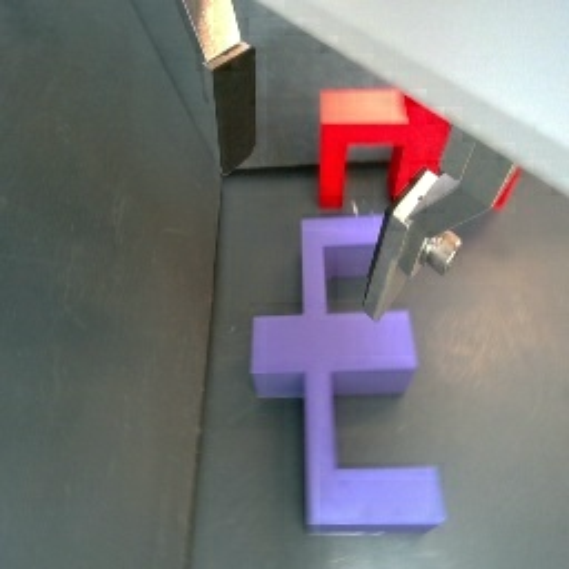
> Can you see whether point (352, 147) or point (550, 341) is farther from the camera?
point (352, 147)
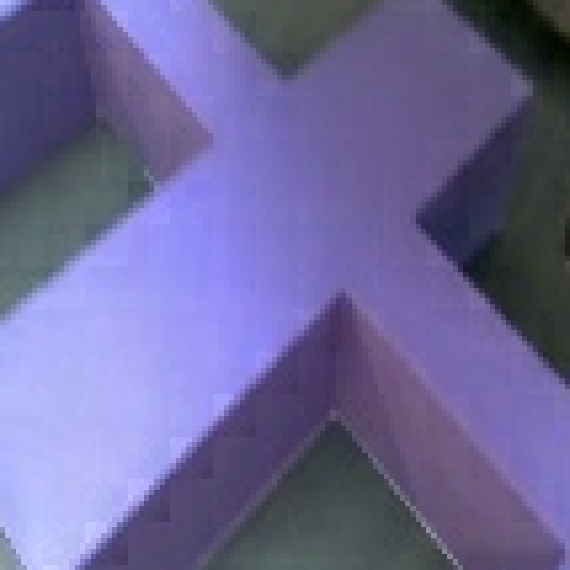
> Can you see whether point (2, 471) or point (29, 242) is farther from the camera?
point (29, 242)
